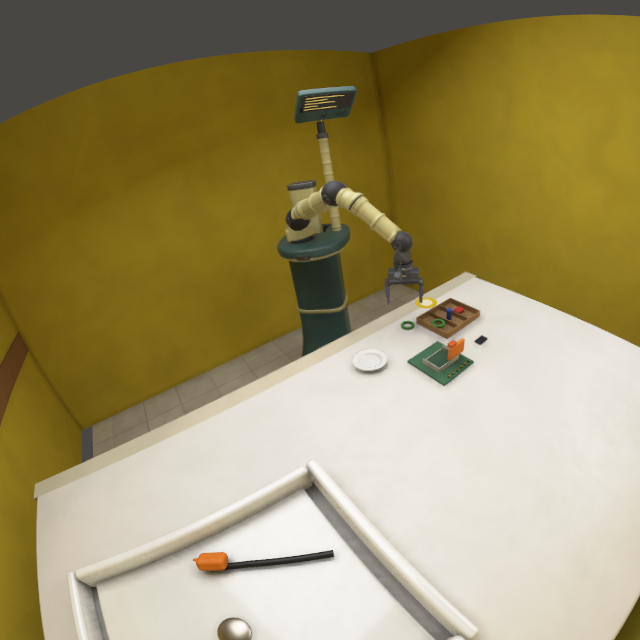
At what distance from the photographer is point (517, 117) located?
1558mm

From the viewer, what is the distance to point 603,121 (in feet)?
3.622

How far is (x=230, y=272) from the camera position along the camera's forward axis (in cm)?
237.0

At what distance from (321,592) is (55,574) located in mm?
735

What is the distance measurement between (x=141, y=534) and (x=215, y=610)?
1.017ft

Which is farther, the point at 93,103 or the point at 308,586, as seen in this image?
the point at 93,103

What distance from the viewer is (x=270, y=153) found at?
217.3 centimetres

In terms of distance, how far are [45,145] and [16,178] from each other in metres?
0.273

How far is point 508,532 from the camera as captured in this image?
0.535 m

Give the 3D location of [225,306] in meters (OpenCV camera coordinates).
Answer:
(-0.716, -0.102, 2.449)

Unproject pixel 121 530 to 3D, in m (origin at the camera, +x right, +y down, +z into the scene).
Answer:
(-0.530, 0.562, 0.650)

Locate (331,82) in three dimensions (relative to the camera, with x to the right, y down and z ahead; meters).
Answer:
(0.091, -1.877, 2.162)

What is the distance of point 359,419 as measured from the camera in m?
0.914

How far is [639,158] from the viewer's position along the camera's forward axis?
40.15 inches

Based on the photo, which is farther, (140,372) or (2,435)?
(140,372)

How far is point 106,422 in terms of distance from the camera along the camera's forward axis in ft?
7.068

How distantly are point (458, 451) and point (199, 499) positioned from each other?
0.681m

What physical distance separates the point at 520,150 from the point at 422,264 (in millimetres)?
1440

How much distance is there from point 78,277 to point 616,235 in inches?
131.05

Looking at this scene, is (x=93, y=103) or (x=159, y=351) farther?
(x=159, y=351)

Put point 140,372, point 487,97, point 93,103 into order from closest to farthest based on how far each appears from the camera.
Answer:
1. point 93,103
2. point 487,97
3. point 140,372

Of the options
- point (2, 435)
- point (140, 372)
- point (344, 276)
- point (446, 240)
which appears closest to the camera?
point (2, 435)

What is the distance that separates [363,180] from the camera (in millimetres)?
2683
